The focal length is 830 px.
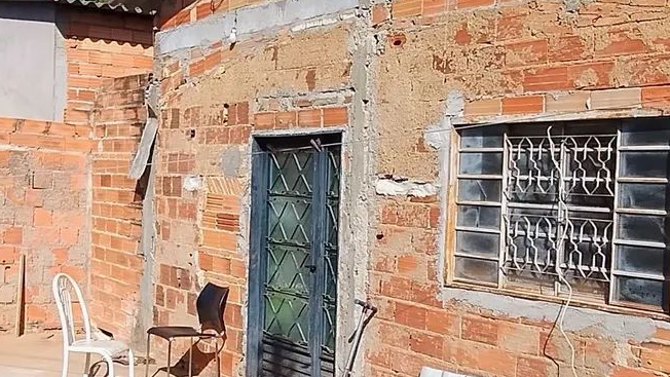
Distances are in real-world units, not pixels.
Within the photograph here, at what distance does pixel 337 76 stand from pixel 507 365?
244 centimetres

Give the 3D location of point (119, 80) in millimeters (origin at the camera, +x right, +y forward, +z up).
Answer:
(-2508, 9624, 1254)

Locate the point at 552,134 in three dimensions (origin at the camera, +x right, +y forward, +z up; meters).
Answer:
(1.20, 4.69, 0.30)

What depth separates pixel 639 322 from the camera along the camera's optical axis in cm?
420

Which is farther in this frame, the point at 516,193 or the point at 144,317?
the point at 144,317

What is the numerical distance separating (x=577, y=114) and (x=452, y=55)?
1002 millimetres

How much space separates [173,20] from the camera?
26.8 ft

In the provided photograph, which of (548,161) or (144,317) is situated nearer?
(548,161)

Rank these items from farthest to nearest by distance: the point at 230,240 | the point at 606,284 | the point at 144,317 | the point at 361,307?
the point at 144,317, the point at 230,240, the point at 361,307, the point at 606,284

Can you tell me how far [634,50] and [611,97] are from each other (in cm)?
25

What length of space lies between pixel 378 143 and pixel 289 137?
1.11m

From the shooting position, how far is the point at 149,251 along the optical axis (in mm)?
8541

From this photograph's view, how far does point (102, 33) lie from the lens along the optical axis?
1223 centimetres

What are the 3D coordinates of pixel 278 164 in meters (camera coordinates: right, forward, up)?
(-0.46, 6.83, 0.19)

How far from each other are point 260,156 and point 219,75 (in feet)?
3.14

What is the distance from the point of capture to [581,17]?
4.52m

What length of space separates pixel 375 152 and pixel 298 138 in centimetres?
102

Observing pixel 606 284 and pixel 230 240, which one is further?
pixel 230 240

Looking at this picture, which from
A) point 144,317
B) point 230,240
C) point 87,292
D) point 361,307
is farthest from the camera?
point 87,292

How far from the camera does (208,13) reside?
7.64 meters

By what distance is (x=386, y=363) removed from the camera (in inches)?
220

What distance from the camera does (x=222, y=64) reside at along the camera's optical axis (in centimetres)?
737

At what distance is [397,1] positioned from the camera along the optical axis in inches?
223
